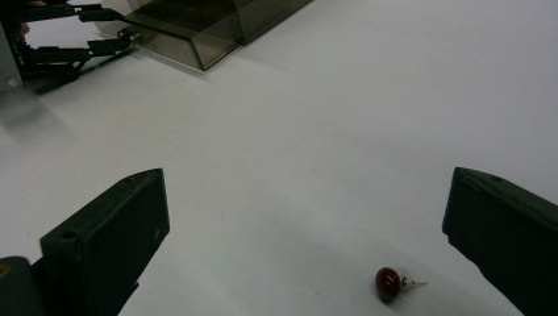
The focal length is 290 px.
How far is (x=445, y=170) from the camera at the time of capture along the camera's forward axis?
5.87 inches

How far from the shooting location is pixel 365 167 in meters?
0.16

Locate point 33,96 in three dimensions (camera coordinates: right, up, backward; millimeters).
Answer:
(-247, 61, -286)

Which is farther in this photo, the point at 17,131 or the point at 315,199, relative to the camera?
the point at 17,131

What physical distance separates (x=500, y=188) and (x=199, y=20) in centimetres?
31.0

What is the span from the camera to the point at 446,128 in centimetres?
16.8

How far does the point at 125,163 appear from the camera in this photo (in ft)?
0.64

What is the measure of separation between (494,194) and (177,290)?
0.419 ft

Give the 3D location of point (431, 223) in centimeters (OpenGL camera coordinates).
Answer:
(7.1, -3.0, -13.2)

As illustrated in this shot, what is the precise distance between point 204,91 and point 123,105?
0.239 feet

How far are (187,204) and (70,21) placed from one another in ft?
1.44

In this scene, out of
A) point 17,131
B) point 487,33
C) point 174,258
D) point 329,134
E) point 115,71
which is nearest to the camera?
point 174,258

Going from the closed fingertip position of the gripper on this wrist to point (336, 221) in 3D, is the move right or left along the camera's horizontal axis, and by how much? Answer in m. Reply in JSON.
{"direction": "right", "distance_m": 0.019}

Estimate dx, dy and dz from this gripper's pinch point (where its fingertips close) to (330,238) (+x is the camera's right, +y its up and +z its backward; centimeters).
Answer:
(1.6, -3.2, -2.2)

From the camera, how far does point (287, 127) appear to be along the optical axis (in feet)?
0.63

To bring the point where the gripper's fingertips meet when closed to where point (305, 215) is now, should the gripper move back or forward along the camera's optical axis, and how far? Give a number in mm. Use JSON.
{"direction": "forward", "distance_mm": 33}

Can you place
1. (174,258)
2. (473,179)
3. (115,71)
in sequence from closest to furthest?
(473,179) → (174,258) → (115,71)

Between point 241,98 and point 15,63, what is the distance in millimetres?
192

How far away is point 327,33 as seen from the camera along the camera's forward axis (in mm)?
268

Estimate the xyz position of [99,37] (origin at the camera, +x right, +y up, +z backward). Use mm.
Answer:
(-232, 156, -368)

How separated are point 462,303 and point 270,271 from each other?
7.7 cm

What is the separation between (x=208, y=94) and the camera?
234mm

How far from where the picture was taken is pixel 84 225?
5.7cm

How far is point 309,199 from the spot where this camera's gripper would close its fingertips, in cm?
4.2

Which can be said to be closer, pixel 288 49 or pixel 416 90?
pixel 416 90

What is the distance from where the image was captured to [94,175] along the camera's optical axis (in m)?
0.19

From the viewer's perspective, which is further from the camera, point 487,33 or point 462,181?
point 487,33
